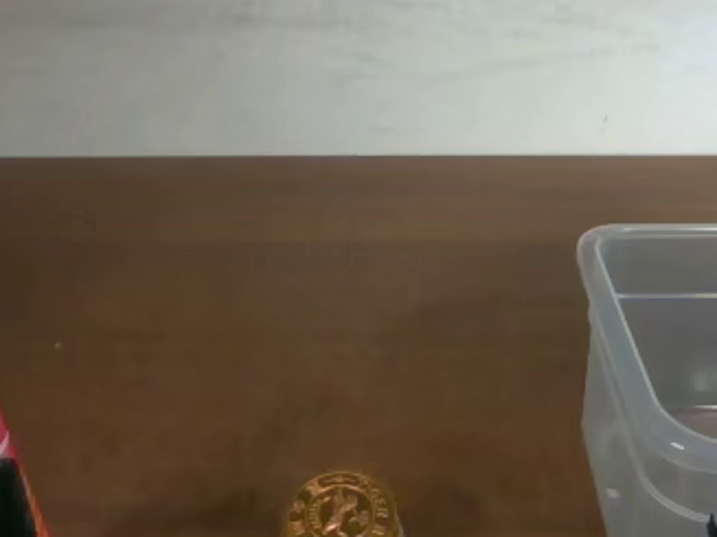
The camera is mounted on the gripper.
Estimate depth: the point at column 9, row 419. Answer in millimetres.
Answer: 370
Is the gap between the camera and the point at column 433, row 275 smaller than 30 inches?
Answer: Yes
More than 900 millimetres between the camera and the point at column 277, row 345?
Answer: No
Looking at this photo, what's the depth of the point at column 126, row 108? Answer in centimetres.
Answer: 65.3
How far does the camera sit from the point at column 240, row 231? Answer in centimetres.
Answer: 53.5
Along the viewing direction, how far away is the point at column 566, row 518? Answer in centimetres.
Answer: 30.2
